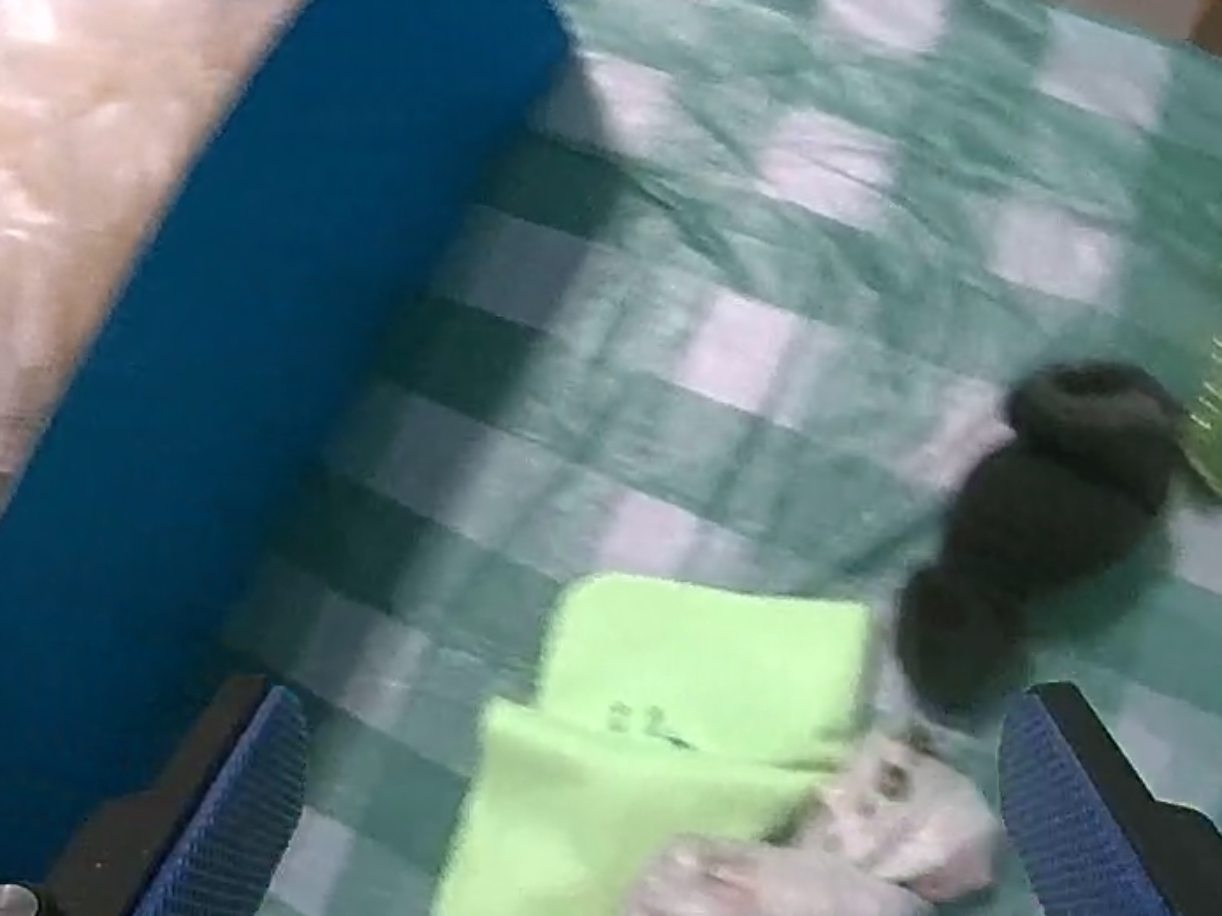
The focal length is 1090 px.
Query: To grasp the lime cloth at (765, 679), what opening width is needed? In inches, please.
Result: 1.6
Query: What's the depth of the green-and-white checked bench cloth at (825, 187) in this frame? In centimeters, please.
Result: 30.1
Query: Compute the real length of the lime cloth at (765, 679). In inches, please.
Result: 3.4
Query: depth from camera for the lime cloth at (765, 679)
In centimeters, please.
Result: 26.4
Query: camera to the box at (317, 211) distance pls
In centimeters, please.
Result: 25.6
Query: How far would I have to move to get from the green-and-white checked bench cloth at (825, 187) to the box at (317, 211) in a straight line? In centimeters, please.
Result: 14.0
